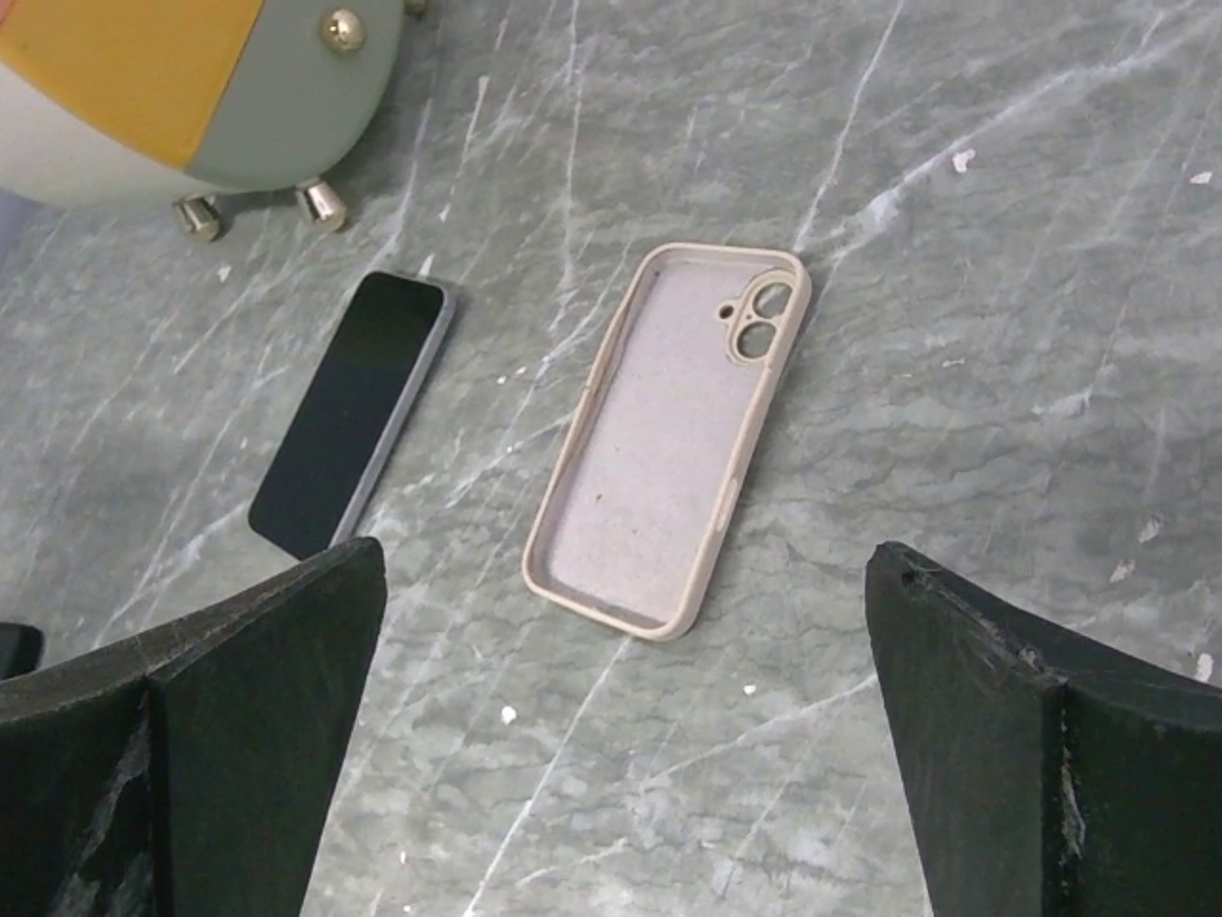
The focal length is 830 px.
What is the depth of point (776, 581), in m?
0.282
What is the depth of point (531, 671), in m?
0.316
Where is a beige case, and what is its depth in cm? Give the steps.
Pixel: (632, 516)
Edges: (597, 619), (730, 249)
Size in pixels = √((730 − 597)² + (619 − 249)²) = 393 px
Real size ≈ 15.4 cm
Depth = focal length × real size / size in pixels = 830 × 15.4 / 393 = 32.5 cm
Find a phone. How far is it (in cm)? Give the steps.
Pixel: (380, 358)
Edges: (286, 551), (415, 278)
Size in pixels = √((415 − 286)² + (551 − 278)²) = 302 px
Real size ≈ 14.6 cm
Depth = focal length × real size / size in pixels = 830 × 14.6 / 302 = 40.1 cm
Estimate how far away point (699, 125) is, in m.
0.370
